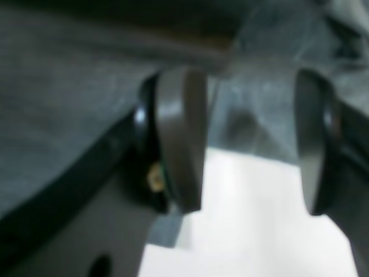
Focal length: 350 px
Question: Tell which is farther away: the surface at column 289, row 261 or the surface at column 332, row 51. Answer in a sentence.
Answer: As for the surface at column 289, row 261 and the surface at column 332, row 51, the farther away is the surface at column 289, row 261.

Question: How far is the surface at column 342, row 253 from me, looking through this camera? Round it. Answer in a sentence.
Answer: The range from the camera to the surface at column 342, row 253 is 0.18 metres.

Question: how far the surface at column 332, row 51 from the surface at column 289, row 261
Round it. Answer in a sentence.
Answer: The actual distance between the surface at column 332, row 51 and the surface at column 289, row 261 is close to 0.11 metres.

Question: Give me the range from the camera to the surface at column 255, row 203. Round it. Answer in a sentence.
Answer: In this image, the depth of the surface at column 255, row 203 is roughly 0.17 metres.

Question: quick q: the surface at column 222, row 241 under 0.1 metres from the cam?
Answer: Nope

